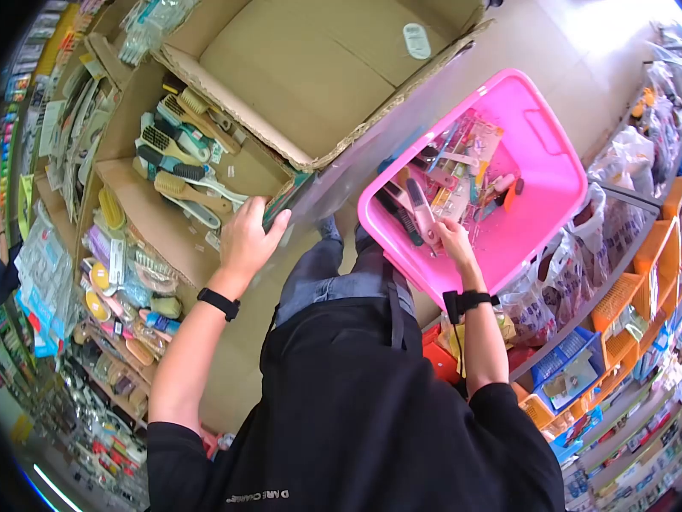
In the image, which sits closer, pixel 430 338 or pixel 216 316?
pixel 216 316

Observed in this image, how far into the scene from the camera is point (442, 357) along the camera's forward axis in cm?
110.4

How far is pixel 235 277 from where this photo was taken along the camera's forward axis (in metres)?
0.372

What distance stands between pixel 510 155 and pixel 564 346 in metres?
0.656

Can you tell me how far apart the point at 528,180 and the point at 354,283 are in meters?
0.672

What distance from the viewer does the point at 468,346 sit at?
40.2 cm

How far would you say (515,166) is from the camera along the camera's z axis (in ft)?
2.275

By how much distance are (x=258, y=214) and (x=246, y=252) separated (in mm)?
59

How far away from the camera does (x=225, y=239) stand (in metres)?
0.387

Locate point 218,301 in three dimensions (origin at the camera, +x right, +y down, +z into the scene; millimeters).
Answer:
(-178, 66, 346)

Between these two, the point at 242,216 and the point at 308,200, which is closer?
the point at 242,216

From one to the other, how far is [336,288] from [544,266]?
38.30 inches

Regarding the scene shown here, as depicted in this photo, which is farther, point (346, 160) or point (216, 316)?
point (346, 160)

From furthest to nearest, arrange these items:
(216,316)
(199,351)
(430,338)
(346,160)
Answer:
(430,338)
(346,160)
(216,316)
(199,351)

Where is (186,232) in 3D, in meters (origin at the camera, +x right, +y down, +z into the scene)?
(-0.353, -0.051, 0.521)

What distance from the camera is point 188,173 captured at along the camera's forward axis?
0.470m

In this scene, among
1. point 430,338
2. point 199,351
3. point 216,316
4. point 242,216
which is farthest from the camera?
point 430,338

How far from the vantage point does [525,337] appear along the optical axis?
42.45 inches

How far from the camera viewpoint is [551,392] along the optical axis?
0.707 metres

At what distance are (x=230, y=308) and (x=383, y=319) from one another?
259 mm

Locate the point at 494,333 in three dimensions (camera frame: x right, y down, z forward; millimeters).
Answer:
(263, 137, 384)

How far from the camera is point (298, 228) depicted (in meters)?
1.022

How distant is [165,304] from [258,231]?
45.0 centimetres
